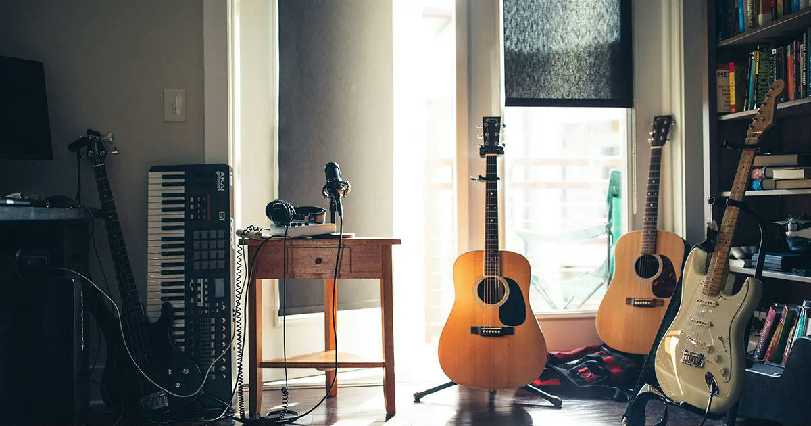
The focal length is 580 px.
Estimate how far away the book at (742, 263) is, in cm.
239.6
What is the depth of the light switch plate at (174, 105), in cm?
246.7
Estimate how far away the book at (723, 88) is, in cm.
253.5
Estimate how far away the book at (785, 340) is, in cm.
217.6
